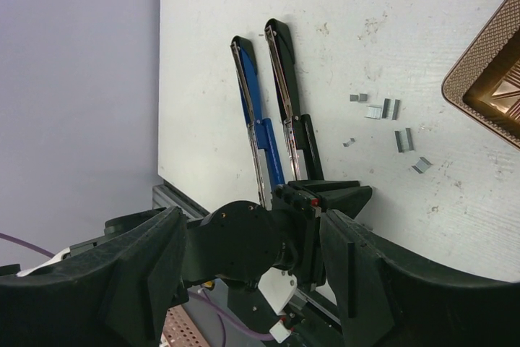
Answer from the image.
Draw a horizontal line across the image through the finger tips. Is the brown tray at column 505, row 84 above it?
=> yes
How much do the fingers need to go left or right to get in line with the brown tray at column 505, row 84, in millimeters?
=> right by 203 millimeters
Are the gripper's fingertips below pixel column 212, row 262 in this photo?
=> no
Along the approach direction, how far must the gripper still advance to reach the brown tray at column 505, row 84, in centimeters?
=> around 13.4 centimeters
